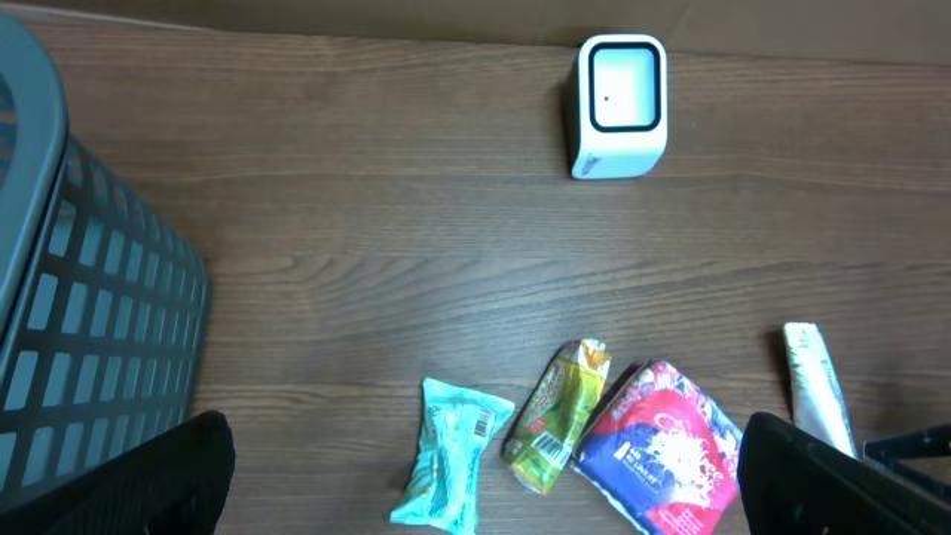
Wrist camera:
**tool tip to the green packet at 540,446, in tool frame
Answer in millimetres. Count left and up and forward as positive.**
-51, -240, +227

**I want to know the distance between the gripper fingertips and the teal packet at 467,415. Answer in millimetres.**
350

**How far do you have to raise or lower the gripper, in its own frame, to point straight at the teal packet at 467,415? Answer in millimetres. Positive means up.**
-235

